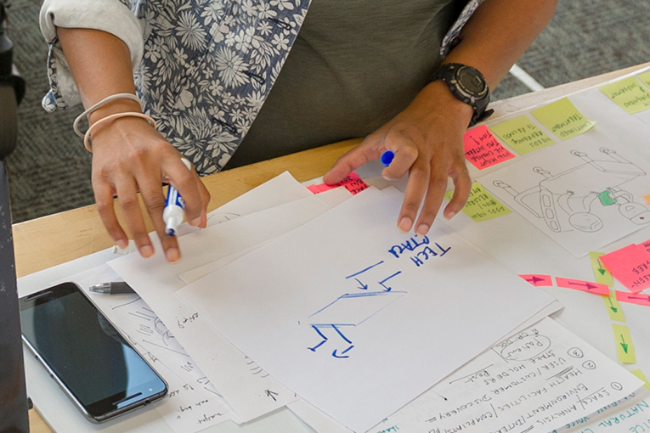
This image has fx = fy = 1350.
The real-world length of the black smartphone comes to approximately 0.14 m.
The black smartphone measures 0.07 m across.
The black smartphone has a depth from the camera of 1.18 m.
